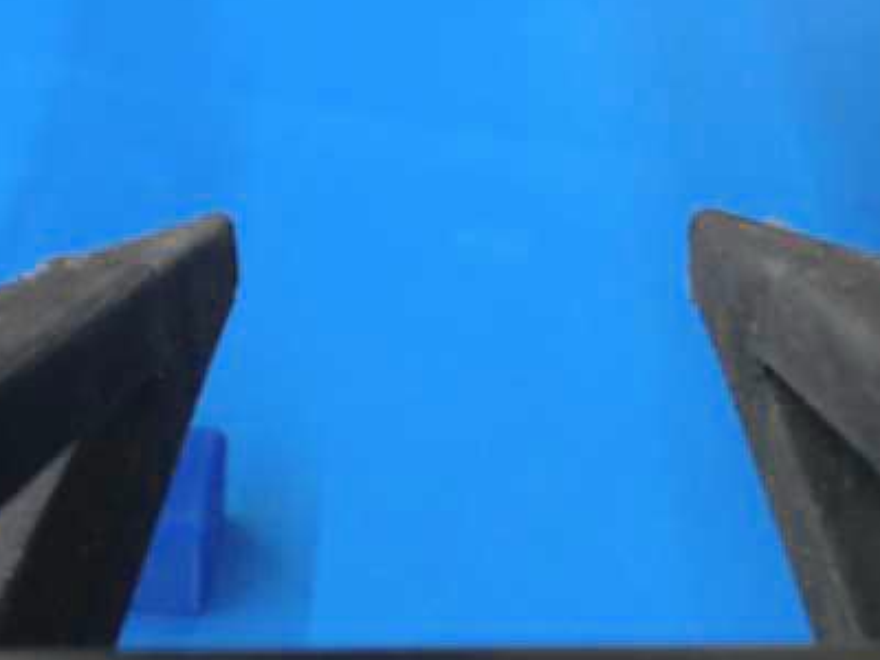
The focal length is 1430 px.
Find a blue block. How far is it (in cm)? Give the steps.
Location: (181, 559)
Edge pixels: (164, 615), (222, 435)
Span in the image = √((222 - 164)² + (615 - 435)²) = 189 px
Physical span ≈ 5.4 cm
Distance = focal length × physical span / span in the image = 1430 × 5.4 / 189 = 40.9 cm
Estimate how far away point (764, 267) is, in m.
0.131
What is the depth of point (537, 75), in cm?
64.1
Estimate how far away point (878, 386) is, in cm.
10.5
